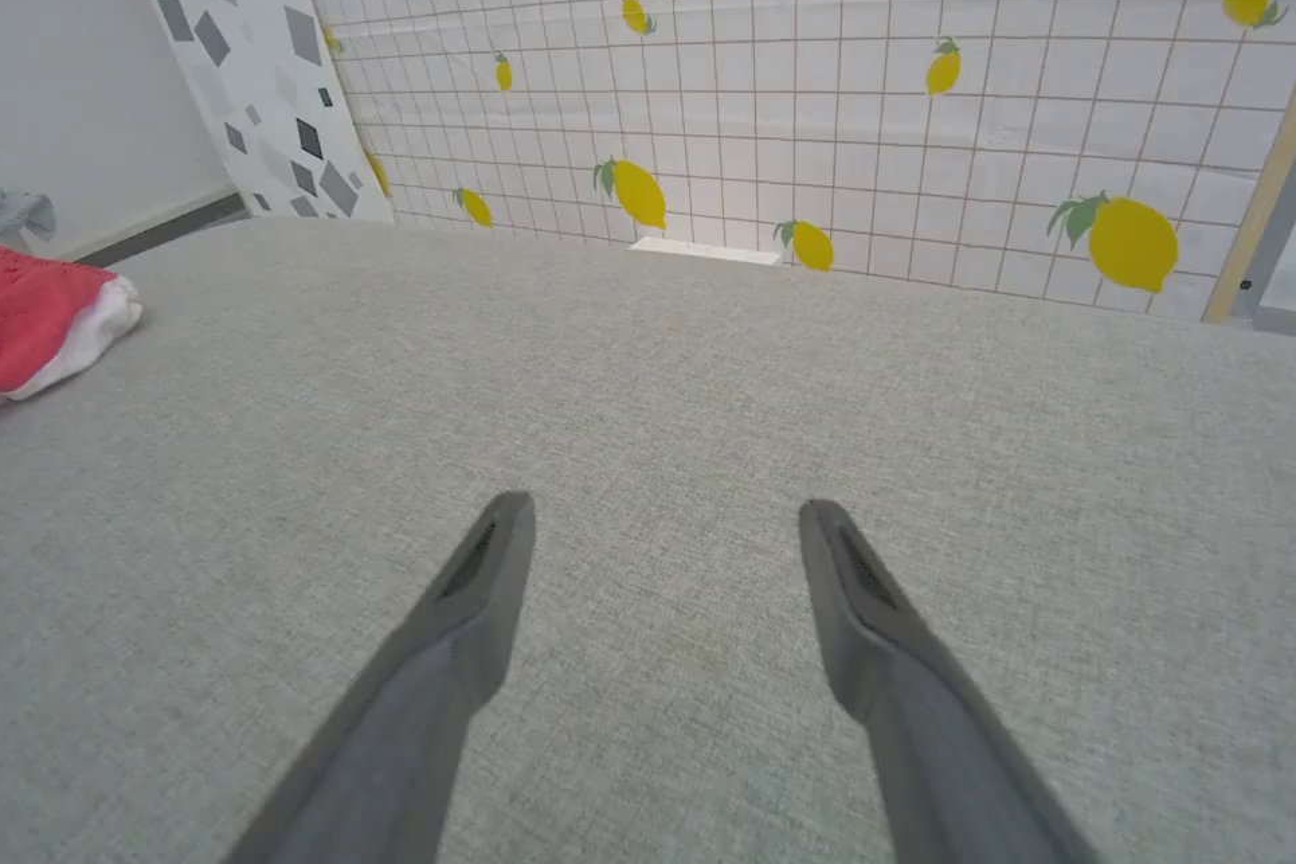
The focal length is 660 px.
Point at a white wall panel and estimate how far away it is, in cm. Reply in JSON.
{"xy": [854, 93], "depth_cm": 64.3}
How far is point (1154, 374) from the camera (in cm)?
21.7
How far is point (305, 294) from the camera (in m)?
0.361
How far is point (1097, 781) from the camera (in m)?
0.124
